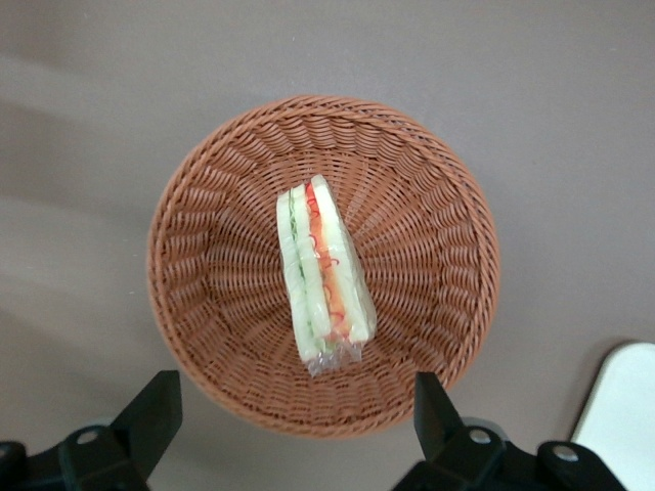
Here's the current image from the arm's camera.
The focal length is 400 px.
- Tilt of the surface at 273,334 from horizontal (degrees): 6 degrees
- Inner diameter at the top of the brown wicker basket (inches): 10.8 inches
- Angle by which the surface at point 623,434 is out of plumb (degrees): 90 degrees
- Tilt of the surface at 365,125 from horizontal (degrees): 68 degrees
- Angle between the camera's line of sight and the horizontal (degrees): 80 degrees
